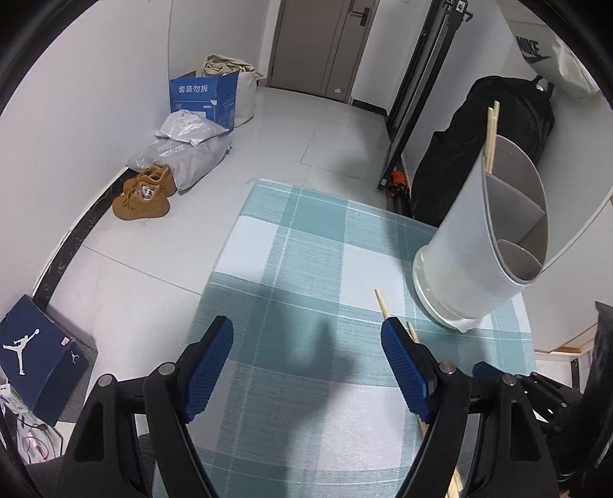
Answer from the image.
* **point (334,337) observed depth (mm):** 192
* **farther of point (465,177) and point (339,86):** point (339,86)
* **point (508,243)-to-point (453,174) depth gap (mm):** 265
* **d(point (444,110), point (453,174)) (mm):** 656
